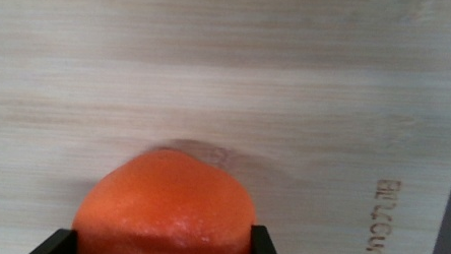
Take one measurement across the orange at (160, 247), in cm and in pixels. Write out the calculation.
True span ≈ 6.3 cm
Endpoints: (78, 247), (249, 247)
Span in the image = 249 - 78 = 171 px
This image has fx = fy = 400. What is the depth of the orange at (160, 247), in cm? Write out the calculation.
Depth = focal length * true span / span in the image = 400 * 6.3 / 171 = 14.7 cm
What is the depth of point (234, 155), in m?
0.175
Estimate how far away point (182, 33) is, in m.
0.160
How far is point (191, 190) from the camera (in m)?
0.143
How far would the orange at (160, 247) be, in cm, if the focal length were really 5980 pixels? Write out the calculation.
Depth = focal length * true span / span in the image = 5980 * 6.3 / 171 = 220.3 cm
